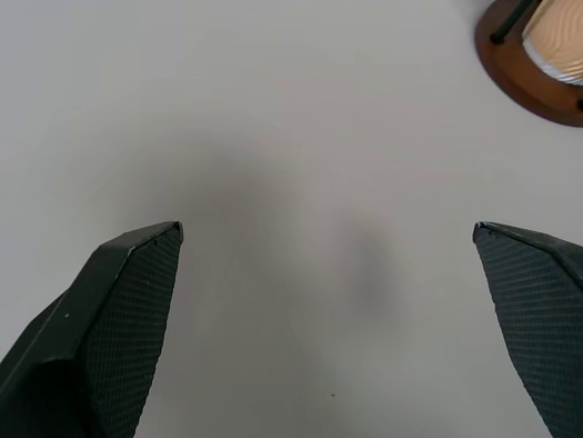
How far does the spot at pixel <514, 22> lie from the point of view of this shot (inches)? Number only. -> 10.5
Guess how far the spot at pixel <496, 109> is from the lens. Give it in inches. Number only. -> 10.4
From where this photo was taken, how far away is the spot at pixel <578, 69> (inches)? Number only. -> 9.8
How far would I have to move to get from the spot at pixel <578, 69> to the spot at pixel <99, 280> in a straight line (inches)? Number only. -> 11.1
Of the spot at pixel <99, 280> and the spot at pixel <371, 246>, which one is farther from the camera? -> spot at pixel <371, 246>
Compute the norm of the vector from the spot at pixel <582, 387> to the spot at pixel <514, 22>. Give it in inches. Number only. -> 10.3
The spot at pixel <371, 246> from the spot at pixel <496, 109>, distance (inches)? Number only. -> 5.3
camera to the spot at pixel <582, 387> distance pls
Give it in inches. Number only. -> 2.7
